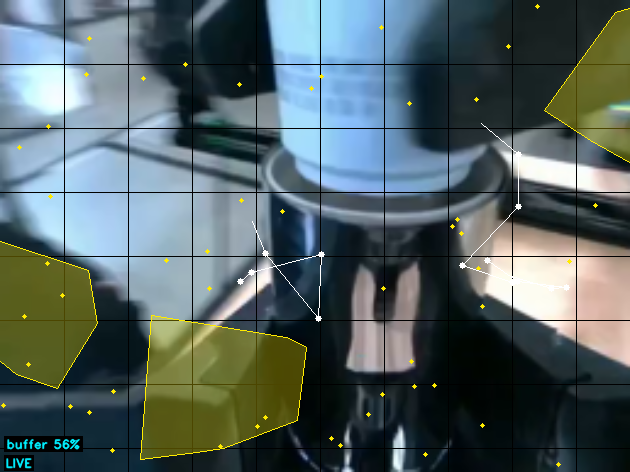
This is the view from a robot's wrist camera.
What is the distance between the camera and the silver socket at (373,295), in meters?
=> 0.065
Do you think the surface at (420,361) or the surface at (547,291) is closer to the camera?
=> surface at (420,361)
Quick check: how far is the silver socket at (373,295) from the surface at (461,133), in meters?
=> 0.027
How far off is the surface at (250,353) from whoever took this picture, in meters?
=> 0.069
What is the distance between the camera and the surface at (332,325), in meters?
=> 0.069
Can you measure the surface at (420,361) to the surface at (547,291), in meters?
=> 0.381
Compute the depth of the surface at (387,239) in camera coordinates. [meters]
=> 0.061
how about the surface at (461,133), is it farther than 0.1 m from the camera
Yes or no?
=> no
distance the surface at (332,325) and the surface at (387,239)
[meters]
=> 0.018
